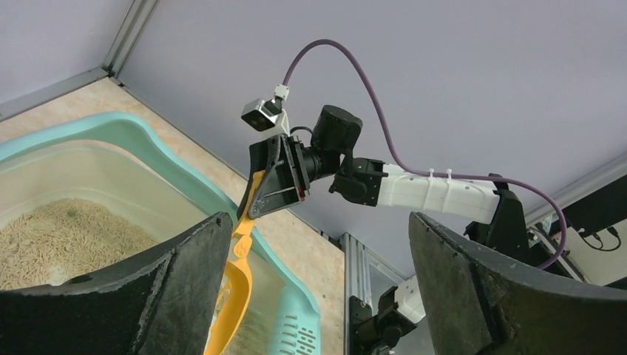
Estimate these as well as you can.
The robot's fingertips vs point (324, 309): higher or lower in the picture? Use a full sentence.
In the picture, the robot's fingertips appear higher than point (324, 309).
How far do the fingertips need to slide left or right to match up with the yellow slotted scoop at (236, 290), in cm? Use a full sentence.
The side offset from the fingertips to the yellow slotted scoop at (236, 290) works out to 9.9 cm left.
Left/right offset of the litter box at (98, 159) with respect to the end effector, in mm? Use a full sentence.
With respect to the gripper tips, the lateral displacement of the litter box at (98, 159) is 302 mm left.
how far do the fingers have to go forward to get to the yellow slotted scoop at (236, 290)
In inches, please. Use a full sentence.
The approach-axis offset between the TCP and the yellow slotted scoop at (236, 290) is 2.4 in.
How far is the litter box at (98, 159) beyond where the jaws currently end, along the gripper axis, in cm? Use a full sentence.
The axial distance from the jaws to the litter box at (98, 159) is 21.7 cm.
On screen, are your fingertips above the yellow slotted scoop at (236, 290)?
Yes.
